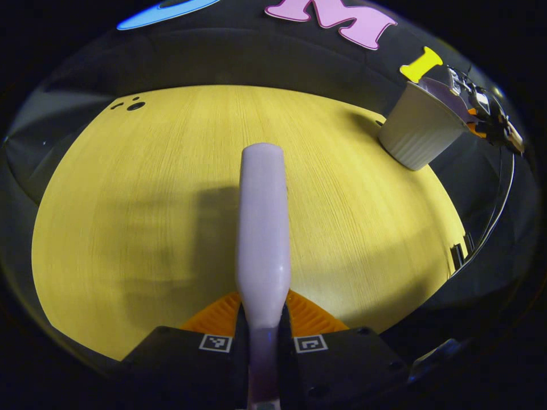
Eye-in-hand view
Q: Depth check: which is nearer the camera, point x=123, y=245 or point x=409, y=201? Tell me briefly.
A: Closer: point x=123, y=245
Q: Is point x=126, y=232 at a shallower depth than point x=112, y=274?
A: no
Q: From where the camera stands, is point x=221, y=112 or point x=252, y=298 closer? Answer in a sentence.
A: Point x=252, y=298 is nearer the lens.
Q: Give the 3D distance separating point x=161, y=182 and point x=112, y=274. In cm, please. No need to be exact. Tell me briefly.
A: Around 15 cm.
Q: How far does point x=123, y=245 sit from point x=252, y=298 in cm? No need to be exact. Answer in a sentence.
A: I get 17 cm.
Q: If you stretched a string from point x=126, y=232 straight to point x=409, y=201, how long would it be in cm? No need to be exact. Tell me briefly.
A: approx 49 cm
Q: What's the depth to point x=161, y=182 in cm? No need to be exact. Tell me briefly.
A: Looks like 21 cm.
